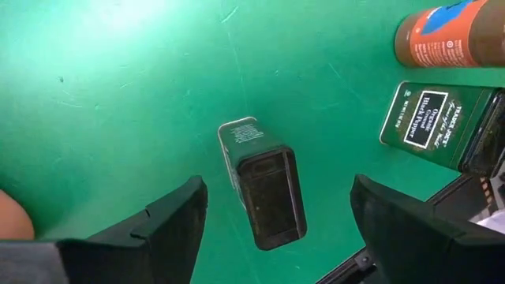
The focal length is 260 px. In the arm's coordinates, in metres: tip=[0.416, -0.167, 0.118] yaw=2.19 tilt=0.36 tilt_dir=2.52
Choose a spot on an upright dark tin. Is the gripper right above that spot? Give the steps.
Upright dark tin: at (264, 183)
Where the gripper would land: (260, 172)
Offset right in the image: about 0.002 m
Offset up in the image: about -0.006 m
Image right, in the arm's axes = (cos(yaw), sin(yaw)) = (cos(2.19), sin(2.19)) = (-0.580, 0.814)
Image up, in the arm's axes = (-sin(yaw), cos(yaw)) = (-0.814, -0.580)
Move = offset right * image right + offset up * image up = 0.002 * (-0.580, 0.814) + (-0.006) * (-0.814, -0.580) = (0.004, 0.005) m
Goal = tip + move = (0.416, -0.167) + (0.004, 0.005) = (0.420, -0.162) m
Length of the move = sqrt(0.004^2 + 0.005^2) = 0.006 m
Lined up (within 0.02 m)? 0.006 < 0.02, so yes
